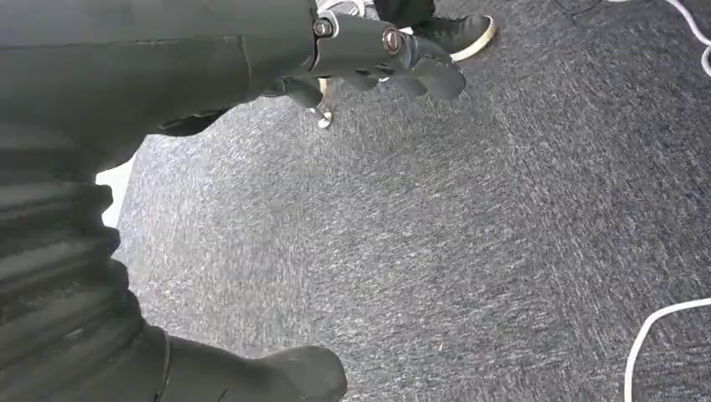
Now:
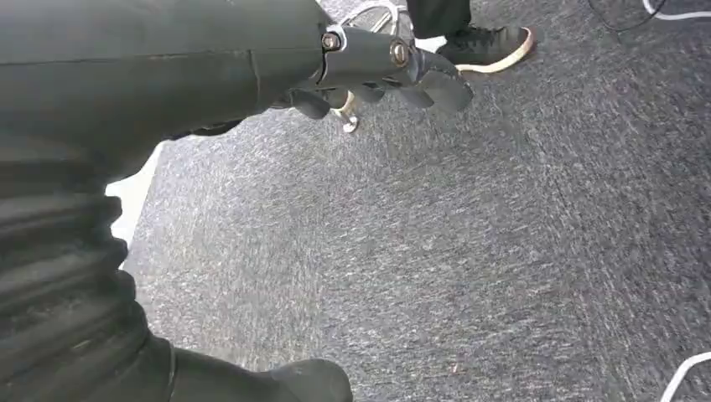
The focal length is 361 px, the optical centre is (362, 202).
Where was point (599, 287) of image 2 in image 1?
[569, 257]
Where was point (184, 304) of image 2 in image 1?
[168, 311]
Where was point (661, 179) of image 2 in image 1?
[619, 151]
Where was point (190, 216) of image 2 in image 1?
[169, 223]
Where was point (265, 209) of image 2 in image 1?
[245, 210]
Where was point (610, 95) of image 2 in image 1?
[570, 75]
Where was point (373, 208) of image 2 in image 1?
[352, 200]
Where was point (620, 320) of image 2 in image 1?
[589, 285]
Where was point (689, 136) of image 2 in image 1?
[641, 110]
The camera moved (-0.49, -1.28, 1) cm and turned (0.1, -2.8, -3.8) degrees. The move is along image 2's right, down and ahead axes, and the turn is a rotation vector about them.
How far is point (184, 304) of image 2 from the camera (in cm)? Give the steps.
Same point in image 1: (168, 311)
Lens distortion: small
Without the rotation = (168, 311) rotated by (-0.1, 2.8, 3.8) degrees = (184, 297)
Shift in y = 297 - 304 = -7 px, too small to triangulate
Estimated depth ~ 81.4 cm
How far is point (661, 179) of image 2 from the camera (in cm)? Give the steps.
Same point in image 1: (619, 151)
Lens distortion: small
Without the rotation = (619, 151) rotated by (-0.1, 2.8, 3.8) degrees = (649, 168)
Shift in x = 649 - 661 = -12 px
Pixels from centre = 649 - 362 = 287 px
Depth = (focal length * move right - pixels from centre * move ahead) / shift = (361 * (-0.49) - 287 * 1) / (-12) = (-176.89 - 287) / (-12) = -463.89 / (-12) = 38.7 cm
